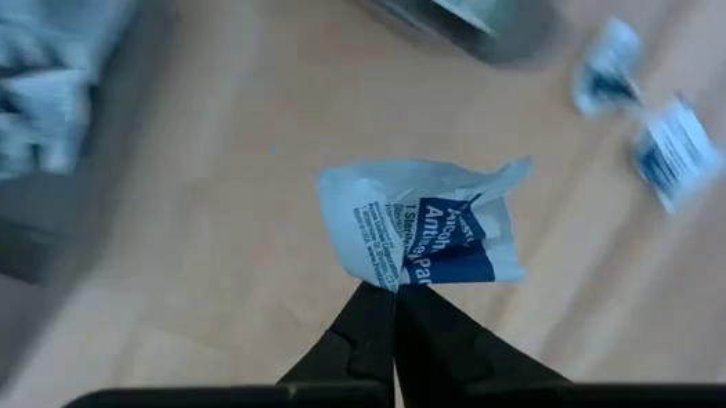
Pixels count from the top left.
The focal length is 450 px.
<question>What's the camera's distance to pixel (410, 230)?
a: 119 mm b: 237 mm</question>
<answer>a</answer>
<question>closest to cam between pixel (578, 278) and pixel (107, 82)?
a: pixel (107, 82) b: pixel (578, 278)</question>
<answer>a</answer>
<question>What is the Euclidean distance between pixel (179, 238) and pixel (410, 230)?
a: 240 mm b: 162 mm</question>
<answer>b</answer>
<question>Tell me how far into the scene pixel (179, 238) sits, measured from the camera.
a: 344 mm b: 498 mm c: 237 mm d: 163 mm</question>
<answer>c</answer>
